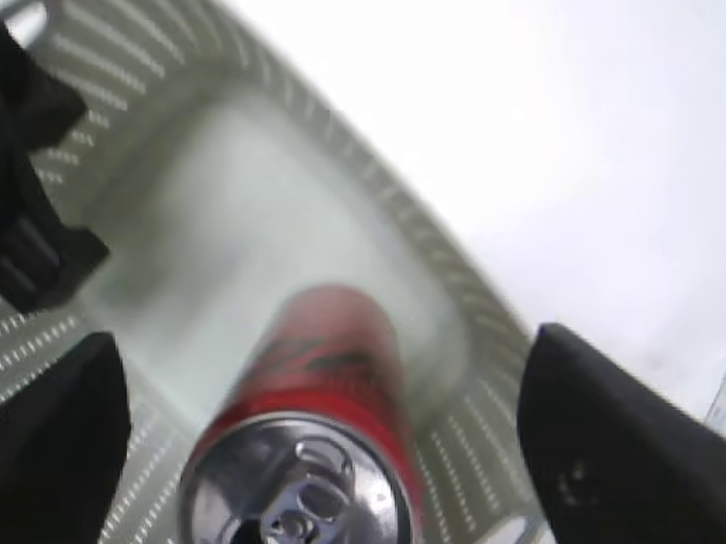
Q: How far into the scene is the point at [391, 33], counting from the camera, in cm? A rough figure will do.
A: 33 centimeters, roughly.
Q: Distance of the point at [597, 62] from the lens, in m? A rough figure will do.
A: Roughly 0.33 meters.
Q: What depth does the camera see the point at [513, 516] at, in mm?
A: Roughly 343 millimeters.
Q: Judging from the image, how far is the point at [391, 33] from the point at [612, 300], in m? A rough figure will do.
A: It comes to 0.17 meters.
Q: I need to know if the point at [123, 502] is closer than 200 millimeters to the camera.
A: No.
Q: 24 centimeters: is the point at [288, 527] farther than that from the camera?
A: No.
